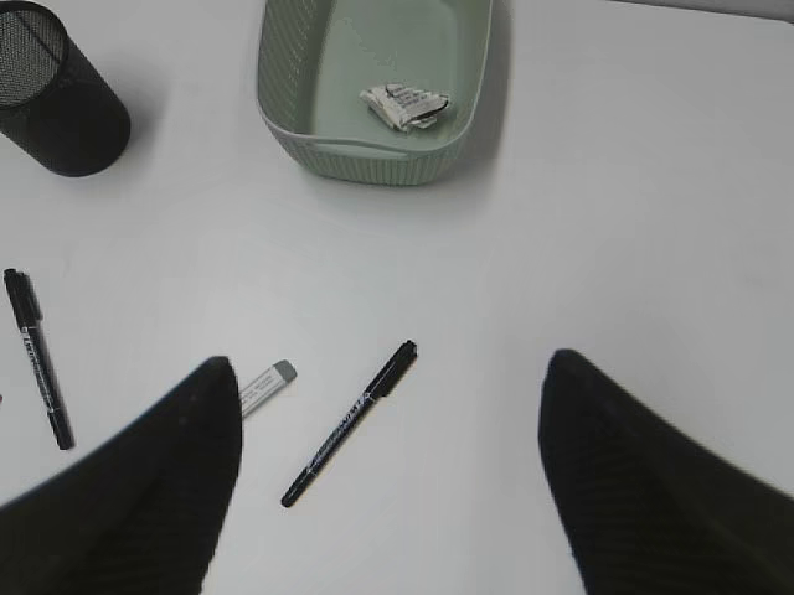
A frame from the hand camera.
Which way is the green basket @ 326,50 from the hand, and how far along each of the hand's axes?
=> left: 4.6 centimetres, then up: 3.4 centimetres, then forward: 43.0 centimetres
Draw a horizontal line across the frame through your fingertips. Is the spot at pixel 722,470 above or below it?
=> below
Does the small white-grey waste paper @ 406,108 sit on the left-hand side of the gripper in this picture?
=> no
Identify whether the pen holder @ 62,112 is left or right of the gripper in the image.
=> left
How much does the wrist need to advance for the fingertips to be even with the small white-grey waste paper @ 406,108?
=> about 37.6 centimetres
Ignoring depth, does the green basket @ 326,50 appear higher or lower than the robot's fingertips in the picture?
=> higher
